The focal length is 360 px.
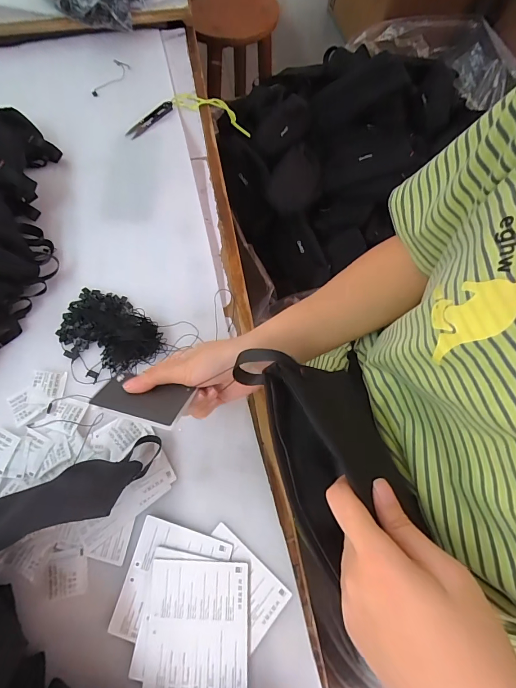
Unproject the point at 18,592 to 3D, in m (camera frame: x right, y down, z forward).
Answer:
(-0.228, 0.232, 0.326)

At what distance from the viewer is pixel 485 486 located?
252 mm

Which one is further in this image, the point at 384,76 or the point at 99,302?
the point at 384,76

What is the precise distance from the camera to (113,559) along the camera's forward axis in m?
0.348

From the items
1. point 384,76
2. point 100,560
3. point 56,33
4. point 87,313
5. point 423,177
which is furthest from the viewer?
point 384,76

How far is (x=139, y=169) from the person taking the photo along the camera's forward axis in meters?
0.498

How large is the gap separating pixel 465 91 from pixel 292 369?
0.972 metres

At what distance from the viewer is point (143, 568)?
0.345m

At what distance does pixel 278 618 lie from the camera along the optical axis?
13.74 inches

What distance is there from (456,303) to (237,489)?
269 mm

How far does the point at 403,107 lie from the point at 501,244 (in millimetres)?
765

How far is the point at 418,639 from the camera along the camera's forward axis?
0.188 meters

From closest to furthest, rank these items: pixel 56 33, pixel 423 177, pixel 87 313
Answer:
pixel 423 177
pixel 87 313
pixel 56 33

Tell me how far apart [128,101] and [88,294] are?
38.5cm

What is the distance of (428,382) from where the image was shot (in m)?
0.274

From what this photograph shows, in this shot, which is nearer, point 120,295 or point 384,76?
point 120,295

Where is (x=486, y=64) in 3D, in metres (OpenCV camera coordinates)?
(0.525, -0.659, 0.855)

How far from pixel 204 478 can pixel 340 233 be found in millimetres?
571

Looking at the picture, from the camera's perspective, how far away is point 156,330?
417 mm

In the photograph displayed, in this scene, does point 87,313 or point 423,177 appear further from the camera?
point 87,313

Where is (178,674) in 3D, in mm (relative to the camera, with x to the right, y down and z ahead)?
(-73, 285, 322)

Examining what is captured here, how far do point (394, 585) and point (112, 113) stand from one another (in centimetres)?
72.4

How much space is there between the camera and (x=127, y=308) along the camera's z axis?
42.9 cm
